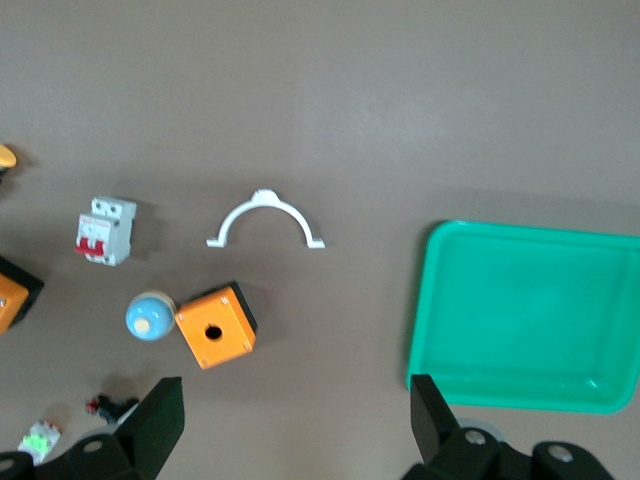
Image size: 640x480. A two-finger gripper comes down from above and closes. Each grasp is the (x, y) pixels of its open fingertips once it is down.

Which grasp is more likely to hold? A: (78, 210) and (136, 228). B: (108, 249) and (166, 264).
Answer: A

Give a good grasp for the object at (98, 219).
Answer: [[75, 223], [134, 240]]

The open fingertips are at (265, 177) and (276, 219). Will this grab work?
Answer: Yes

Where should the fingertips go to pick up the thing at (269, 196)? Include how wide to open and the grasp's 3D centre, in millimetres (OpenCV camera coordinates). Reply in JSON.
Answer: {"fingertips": [[265, 182], [266, 213]], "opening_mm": 41, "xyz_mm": [-73, -56, 504]}

